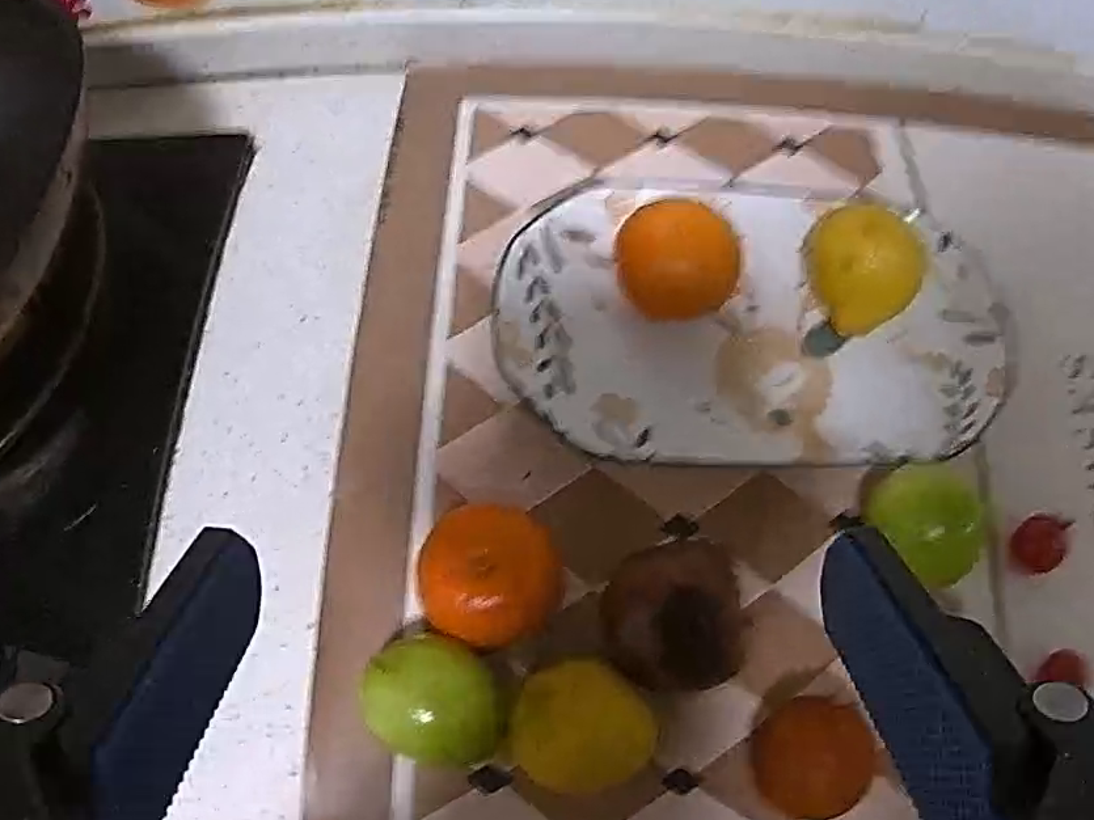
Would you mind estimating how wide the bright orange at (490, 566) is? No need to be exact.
My estimate is 6 cm.
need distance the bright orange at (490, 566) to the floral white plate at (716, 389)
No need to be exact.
Looks like 15 cm.
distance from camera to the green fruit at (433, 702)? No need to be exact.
About 28 cm from the camera.
